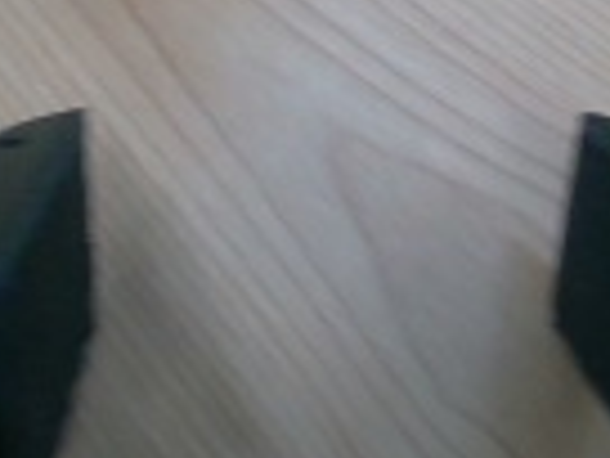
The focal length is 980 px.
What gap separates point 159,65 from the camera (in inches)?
4.84

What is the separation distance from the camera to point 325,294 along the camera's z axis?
112mm

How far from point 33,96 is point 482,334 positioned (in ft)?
0.201

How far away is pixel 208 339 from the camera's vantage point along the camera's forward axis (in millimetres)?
109

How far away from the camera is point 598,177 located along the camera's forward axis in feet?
0.292

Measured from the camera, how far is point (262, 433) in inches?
4.13

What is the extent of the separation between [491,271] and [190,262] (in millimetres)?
34

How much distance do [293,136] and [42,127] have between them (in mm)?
37

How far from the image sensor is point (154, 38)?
0.409 feet

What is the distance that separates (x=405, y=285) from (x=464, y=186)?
0.015m

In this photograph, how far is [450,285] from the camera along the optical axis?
0.113 meters

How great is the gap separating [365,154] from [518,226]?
0.020 meters

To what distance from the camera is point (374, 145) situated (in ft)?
0.394

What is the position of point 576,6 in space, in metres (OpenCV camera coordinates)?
(0.036, -0.030, 0.131)

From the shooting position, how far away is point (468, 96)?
12.4 centimetres

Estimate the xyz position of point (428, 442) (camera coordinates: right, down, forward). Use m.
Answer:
(0.013, 0.022, 0.106)

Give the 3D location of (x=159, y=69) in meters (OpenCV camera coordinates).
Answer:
(-0.019, -0.020, 0.123)

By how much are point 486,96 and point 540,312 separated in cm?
2.8
